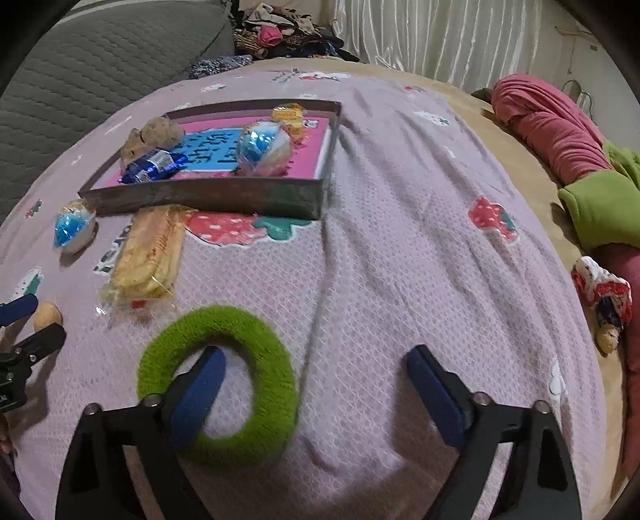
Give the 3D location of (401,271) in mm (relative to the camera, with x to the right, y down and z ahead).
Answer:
(53, -6, 150)

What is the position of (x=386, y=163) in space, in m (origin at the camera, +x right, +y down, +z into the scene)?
(0.073, -0.123, 0.234)

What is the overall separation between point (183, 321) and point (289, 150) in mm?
162

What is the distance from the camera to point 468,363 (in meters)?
0.113

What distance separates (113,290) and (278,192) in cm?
14.7

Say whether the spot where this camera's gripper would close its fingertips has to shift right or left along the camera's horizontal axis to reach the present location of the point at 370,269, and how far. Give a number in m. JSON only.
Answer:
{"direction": "right", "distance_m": 0.031}

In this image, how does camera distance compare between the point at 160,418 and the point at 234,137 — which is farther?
the point at 234,137

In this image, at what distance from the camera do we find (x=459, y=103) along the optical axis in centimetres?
57.0

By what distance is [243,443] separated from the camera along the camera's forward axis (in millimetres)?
81

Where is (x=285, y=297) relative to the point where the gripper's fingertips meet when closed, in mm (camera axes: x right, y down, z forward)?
(-19, -27, 10)

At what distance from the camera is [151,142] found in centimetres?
22.4

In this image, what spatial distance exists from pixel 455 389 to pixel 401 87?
75.1 centimetres

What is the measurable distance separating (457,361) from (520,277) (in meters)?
0.101

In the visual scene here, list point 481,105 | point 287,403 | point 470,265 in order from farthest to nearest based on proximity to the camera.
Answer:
point 481,105 → point 470,265 → point 287,403

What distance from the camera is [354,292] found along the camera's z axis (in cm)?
13.8

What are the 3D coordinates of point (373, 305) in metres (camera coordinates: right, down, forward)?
(0.031, 0.014, 0.134)

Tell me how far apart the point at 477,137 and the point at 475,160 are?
122 mm

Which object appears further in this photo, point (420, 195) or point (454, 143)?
point (454, 143)

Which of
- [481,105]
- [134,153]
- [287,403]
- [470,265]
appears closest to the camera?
[287,403]

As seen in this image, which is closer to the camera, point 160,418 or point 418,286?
point 160,418

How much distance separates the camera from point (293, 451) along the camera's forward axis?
0.088 m

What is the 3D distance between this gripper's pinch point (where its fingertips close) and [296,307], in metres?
0.026

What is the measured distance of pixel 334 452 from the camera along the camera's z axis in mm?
87

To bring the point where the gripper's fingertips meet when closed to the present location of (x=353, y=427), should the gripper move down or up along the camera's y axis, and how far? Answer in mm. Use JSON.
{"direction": "down", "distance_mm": 29}

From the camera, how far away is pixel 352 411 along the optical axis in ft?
0.327

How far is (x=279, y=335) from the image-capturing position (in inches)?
4.84

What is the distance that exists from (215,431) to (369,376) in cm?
7.8
